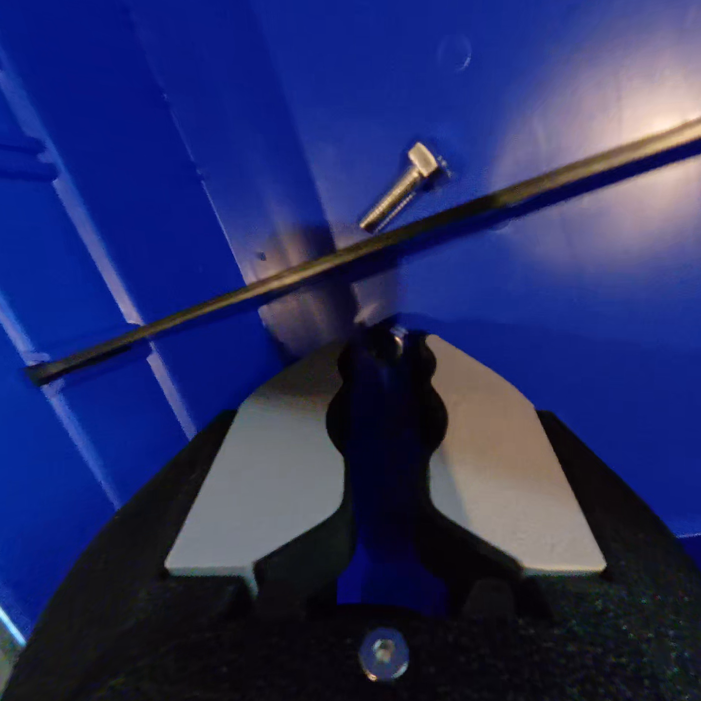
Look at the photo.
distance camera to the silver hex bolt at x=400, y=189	0.126 m
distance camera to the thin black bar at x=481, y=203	0.101 m
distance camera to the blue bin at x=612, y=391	0.130 m
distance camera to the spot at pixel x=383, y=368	0.153 m
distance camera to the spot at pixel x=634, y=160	0.109 m
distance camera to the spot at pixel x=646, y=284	0.119 m
